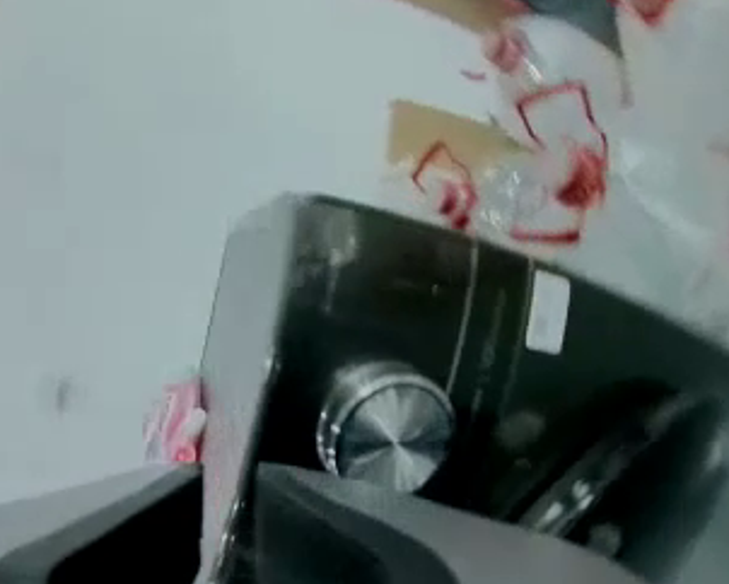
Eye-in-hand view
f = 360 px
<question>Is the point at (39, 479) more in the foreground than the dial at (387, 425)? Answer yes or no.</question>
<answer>No</answer>
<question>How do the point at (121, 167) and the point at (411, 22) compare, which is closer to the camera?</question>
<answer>The point at (121, 167)</answer>
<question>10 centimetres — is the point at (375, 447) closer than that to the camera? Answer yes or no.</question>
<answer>No</answer>
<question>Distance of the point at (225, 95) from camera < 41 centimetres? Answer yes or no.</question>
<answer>No</answer>
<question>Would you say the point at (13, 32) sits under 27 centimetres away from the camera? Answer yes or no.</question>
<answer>No</answer>
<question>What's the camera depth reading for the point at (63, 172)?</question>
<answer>64.9 centimetres</answer>
